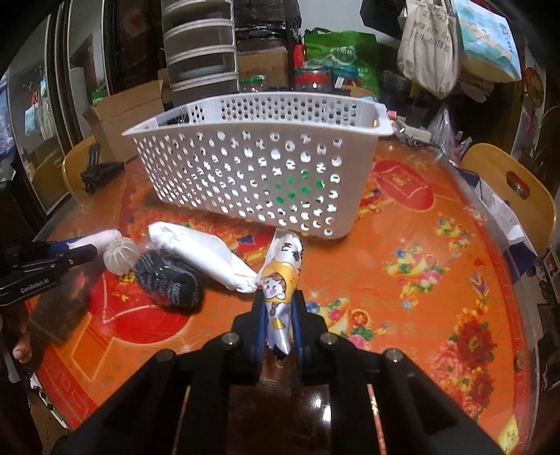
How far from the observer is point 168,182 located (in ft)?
0.761

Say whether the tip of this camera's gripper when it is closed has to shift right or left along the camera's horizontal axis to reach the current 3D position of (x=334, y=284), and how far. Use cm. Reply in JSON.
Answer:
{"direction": "right", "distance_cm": 5.1}

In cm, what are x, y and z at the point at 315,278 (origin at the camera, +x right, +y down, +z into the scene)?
(3.6, 3.5, 19.3)

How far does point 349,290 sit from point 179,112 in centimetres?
35.0

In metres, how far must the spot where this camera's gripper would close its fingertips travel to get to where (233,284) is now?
0.051

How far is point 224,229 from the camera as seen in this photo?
0.246 m

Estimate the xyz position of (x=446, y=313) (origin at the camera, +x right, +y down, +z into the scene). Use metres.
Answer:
(0.163, 0.070, 0.151)

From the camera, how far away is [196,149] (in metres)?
0.176

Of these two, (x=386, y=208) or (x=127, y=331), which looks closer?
(x=127, y=331)

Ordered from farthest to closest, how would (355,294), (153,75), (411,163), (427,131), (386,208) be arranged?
(153,75) > (427,131) > (411,163) > (386,208) > (355,294)

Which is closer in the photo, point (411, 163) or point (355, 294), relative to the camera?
point (355, 294)

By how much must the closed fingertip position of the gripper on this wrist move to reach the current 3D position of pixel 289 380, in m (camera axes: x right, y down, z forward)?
(0.008, 0.063, 0.002)

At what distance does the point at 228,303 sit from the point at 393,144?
0.521 meters

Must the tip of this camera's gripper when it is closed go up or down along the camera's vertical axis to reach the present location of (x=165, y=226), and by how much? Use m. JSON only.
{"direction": "up", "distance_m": 0.047}

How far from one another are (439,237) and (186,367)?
29.5 cm

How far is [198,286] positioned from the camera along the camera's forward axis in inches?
6.17

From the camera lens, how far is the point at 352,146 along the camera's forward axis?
0.131 m

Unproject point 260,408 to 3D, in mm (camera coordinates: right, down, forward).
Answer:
(-11, 116, 116)

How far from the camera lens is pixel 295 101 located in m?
0.293

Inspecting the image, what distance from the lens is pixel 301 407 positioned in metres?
0.116

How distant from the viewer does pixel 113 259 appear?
17.4cm

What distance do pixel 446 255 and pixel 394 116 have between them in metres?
0.551

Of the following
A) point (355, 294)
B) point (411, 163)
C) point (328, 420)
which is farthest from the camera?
point (411, 163)

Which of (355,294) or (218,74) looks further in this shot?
(218,74)

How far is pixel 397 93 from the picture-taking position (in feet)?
2.540

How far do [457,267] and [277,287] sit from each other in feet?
0.733

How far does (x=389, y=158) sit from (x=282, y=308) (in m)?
0.416
